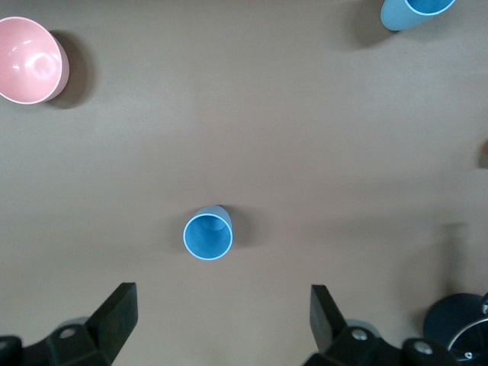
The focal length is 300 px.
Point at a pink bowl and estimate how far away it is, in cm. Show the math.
Pixel: (34, 66)
Endpoints: (34, 21), (34, 103)
Span in the image = 103 - 21 = 82 px
Actual span ≈ 13.2 cm
Depth = focal length × actual span / span in the image = 300 × 13.2 / 82 = 48.3 cm
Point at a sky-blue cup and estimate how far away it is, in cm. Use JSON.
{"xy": [207, 232], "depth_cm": 55.4}
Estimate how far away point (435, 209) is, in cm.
55.2
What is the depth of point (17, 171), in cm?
56.9
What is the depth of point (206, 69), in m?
0.52
